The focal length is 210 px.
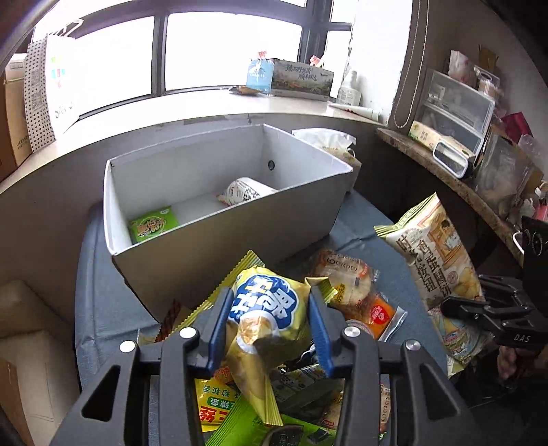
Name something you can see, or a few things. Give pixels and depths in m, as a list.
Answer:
- white box (219,240): 0.182 m

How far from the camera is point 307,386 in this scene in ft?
0.429

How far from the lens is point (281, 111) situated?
0.447 meters

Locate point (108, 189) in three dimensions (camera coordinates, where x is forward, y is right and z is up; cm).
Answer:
(18.2, -18.4, 5.5)

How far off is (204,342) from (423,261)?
17.3 cm

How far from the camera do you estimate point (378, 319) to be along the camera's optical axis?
0.731ft

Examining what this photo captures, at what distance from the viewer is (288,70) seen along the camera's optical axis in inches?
23.95

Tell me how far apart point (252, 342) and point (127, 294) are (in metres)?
0.222

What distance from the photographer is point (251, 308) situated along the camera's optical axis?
100 millimetres

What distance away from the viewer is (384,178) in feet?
2.703

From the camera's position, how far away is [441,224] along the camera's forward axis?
0.460 feet

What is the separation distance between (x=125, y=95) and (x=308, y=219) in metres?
0.943

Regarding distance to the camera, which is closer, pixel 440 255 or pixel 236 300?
pixel 236 300

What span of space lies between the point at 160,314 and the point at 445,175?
2.337 feet

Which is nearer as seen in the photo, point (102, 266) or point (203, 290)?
point (203, 290)

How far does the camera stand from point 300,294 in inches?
4.31

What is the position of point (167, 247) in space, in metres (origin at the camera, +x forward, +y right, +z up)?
(0.148, -0.079, -0.008)

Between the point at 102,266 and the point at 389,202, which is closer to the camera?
the point at 102,266
